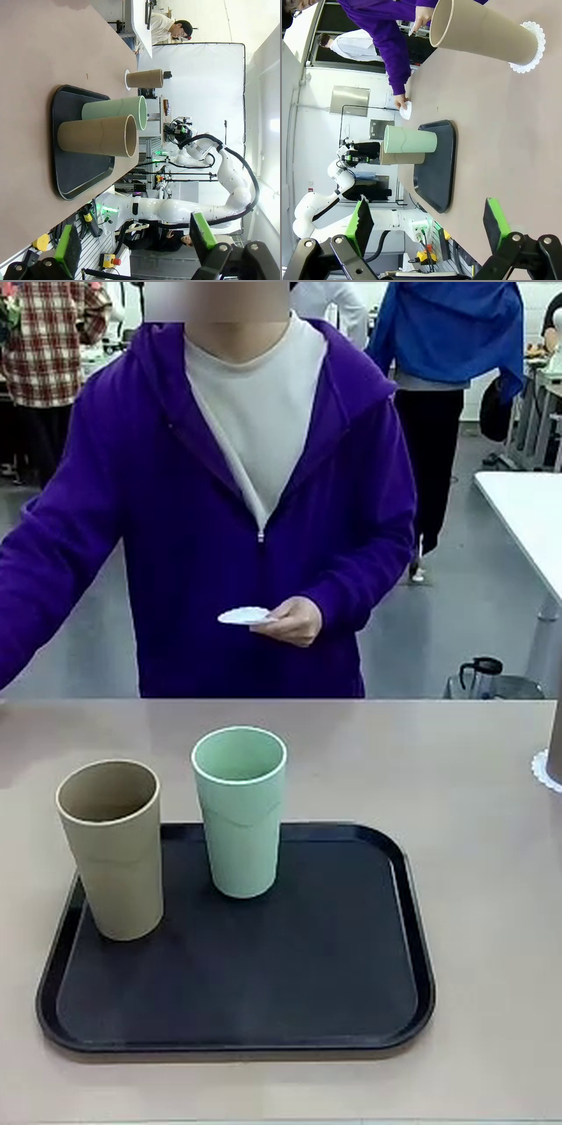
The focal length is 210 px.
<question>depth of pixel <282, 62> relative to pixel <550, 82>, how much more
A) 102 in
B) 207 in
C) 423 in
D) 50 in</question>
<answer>A</answer>
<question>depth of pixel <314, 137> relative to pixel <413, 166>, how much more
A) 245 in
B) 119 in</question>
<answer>B</answer>
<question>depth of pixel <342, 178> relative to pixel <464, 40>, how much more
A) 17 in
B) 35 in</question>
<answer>B</answer>
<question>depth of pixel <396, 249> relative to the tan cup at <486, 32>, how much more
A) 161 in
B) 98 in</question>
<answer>A</answer>
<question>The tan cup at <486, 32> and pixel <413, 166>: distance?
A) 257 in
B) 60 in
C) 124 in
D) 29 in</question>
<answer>D</answer>
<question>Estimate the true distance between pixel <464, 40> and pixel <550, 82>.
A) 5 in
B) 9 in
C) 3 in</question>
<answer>A</answer>
